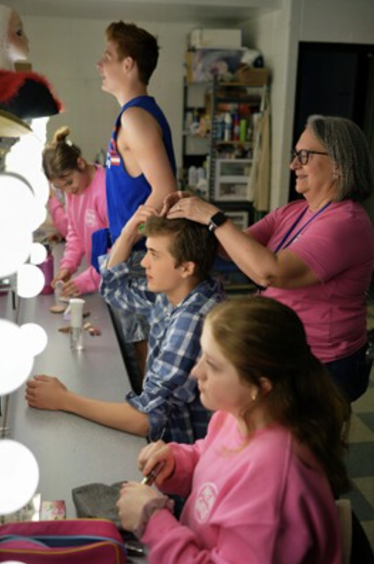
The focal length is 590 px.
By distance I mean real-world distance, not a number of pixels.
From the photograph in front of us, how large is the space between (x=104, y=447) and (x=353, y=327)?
32.4 inches

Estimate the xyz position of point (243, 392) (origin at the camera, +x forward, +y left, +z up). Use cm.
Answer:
(102, -10, -19)

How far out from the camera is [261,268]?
64.6 inches

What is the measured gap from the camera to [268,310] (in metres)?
1.02

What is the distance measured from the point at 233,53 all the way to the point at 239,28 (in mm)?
950

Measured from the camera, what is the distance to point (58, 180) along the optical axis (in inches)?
107

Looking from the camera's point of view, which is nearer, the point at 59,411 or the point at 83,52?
the point at 59,411

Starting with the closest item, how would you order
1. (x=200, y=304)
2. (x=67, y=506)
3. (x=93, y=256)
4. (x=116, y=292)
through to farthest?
(x=67, y=506)
(x=200, y=304)
(x=116, y=292)
(x=93, y=256)

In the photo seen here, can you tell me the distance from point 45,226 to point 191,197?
2.29 m

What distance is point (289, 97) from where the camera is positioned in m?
4.87

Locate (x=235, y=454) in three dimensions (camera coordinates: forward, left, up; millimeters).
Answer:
(1042, -86, -305)

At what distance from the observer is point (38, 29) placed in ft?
19.0

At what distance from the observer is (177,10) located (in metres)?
5.12

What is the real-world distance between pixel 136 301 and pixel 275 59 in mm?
3811

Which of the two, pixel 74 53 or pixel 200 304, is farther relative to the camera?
pixel 74 53

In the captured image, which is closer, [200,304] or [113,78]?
[200,304]

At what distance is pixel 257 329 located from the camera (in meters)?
0.99

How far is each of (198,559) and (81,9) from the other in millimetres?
5227

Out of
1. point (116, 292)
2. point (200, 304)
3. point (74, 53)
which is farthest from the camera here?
point (74, 53)

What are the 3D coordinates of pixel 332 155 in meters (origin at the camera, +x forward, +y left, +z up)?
(1.70, -0.42, 0.37)

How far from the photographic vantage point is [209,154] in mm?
5625

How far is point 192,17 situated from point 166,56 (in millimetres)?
573

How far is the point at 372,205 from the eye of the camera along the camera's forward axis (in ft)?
19.5
